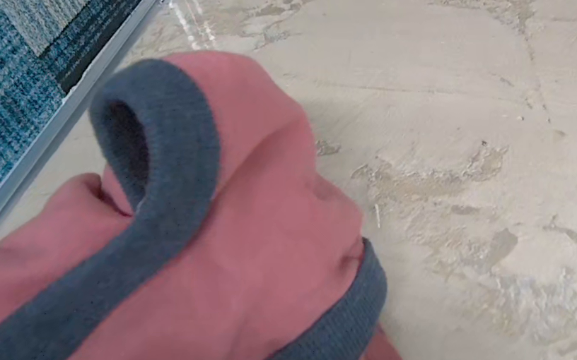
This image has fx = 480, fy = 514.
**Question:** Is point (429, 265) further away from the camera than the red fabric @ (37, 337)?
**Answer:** Yep.

